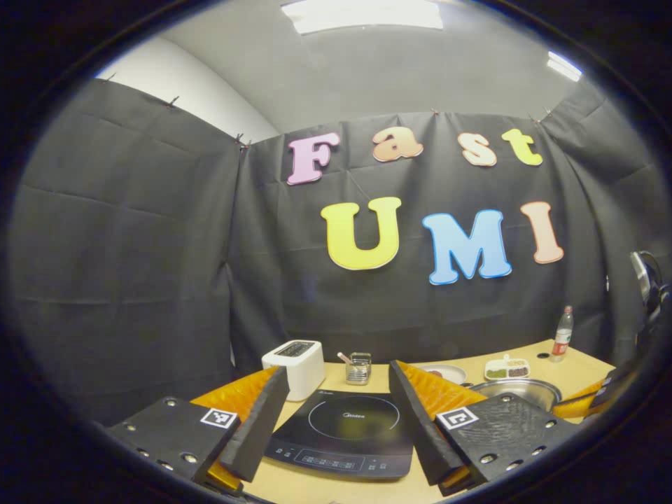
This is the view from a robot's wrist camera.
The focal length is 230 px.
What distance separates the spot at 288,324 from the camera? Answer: It's 95.8 centimetres away.
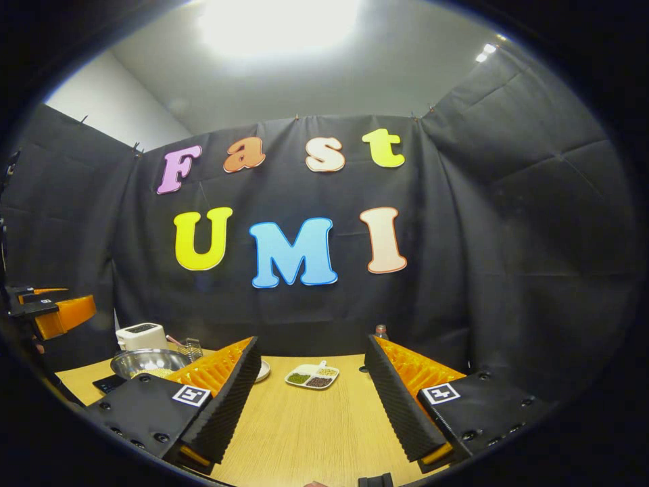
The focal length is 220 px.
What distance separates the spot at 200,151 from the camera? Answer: It's 96.8 centimetres away.
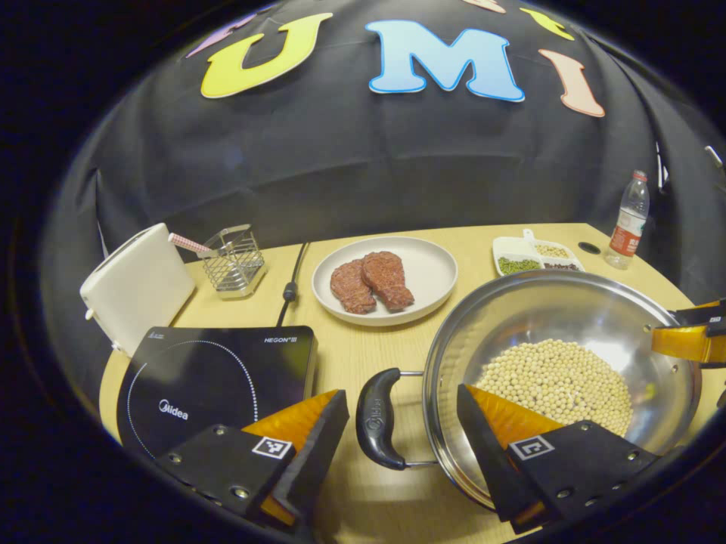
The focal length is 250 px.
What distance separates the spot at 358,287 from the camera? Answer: It's 35.1 centimetres away.
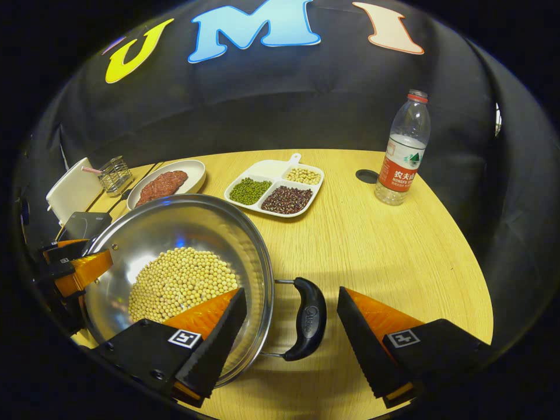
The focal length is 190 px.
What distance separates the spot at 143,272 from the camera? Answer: It's 21.1 centimetres away.
